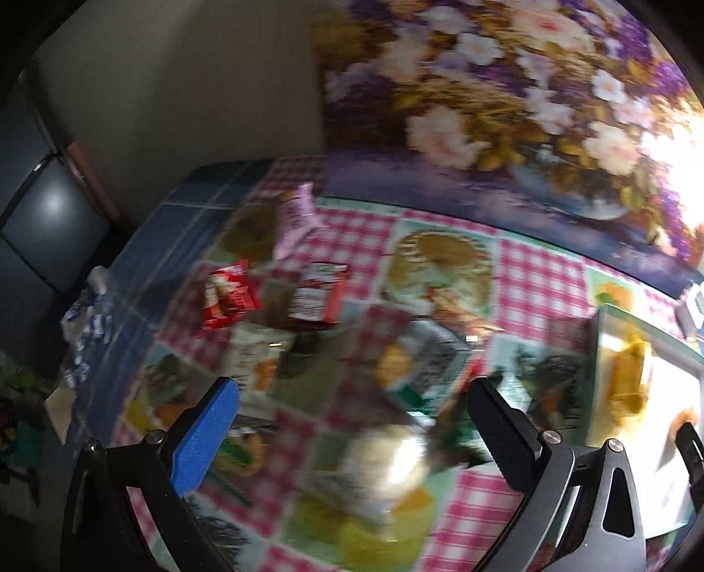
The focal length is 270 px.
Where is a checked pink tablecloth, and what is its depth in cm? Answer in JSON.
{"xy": [536, 281], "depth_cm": 24.1}
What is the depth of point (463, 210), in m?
0.292
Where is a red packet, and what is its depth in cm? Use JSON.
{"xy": [227, 292], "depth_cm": 24.9}
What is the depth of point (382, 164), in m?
0.295
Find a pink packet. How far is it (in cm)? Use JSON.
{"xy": [294, 217], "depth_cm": 29.4}
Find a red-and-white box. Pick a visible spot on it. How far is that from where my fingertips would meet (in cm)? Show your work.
Where the fingertips would meet: at (350, 371), depth: about 13.1 cm
Red-and-white box: at (319, 292), depth: about 24.9 cm
Forward = object depth - fingertip depth = 24.9 - 13.1 = 11.8 cm
Right of the fingertips: about -2.8 cm
Down from the fingertips: about -4.3 cm
Distance = sqrt(forward^2 + right^2 + down^2) = sqrt(11.8^2 + (-2.8)^2 + (-4.3)^2) = 12.9 cm
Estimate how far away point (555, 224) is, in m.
0.242
